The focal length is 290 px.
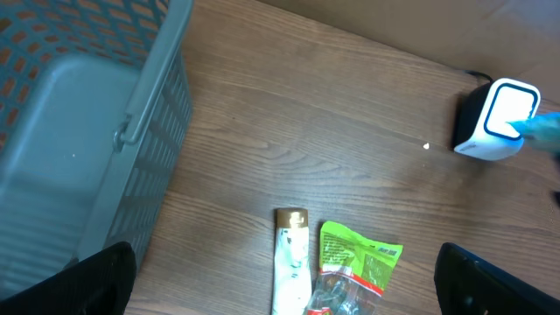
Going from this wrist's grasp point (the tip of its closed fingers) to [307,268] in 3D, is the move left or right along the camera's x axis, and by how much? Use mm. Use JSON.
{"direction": "right", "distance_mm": 41}

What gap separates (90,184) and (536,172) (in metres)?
0.794

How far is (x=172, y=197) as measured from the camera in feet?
1.471

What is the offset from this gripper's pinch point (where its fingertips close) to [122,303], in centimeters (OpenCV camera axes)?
(-4.9, 1.2, -0.6)

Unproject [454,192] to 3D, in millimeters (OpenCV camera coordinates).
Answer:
(314, 63, 513)

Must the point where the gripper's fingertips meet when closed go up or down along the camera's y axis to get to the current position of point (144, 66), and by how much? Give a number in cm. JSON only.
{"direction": "up", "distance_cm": 10.7}

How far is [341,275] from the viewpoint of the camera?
0.427 m

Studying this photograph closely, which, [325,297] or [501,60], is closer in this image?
[325,297]

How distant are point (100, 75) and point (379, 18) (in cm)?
48.1

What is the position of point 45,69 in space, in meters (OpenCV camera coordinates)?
(-0.371, -0.140, 0.442)

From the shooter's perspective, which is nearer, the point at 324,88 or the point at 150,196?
the point at 150,196

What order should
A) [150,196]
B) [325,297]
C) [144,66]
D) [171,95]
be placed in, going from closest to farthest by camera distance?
[144,66]
[171,95]
[150,196]
[325,297]

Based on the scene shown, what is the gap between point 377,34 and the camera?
0.527 metres

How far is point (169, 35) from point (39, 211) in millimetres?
378

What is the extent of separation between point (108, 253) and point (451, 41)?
58.3cm

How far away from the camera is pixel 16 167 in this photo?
42.6 centimetres

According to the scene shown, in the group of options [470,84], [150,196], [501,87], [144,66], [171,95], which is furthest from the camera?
[470,84]

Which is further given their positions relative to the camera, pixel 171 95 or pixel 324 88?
pixel 324 88

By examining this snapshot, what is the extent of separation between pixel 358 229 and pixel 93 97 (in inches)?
19.22

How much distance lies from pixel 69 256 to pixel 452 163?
2.144ft

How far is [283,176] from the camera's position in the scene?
47.7 cm

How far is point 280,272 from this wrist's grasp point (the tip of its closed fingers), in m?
0.364

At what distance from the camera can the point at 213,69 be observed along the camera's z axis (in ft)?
1.604

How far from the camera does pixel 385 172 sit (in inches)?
19.74

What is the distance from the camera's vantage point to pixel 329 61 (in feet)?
1.710

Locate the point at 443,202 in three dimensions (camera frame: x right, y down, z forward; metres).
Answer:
(0.290, 0.080, 0.507)

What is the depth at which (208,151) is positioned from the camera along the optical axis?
18.37 inches
